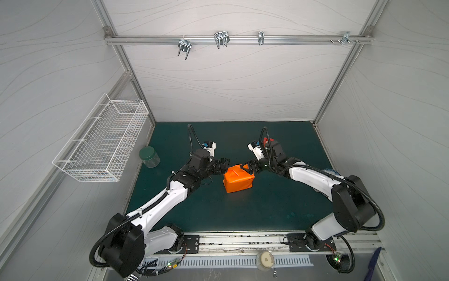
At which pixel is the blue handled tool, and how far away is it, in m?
(373, 262), 0.712 m
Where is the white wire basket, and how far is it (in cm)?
(100, 148), 70.0 cm
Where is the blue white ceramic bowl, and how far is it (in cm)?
(330, 171), 93.9 cm
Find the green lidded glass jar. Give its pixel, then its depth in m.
(151, 159), 0.940 m
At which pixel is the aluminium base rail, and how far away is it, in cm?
(254, 243), 76.5 cm
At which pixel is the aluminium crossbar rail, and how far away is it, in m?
(357, 39), 0.816 m
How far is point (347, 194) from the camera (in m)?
0.46
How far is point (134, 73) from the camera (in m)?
0.97
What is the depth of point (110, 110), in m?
0.77
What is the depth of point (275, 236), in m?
0.79
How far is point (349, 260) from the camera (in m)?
0.72
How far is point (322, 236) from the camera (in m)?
0.62
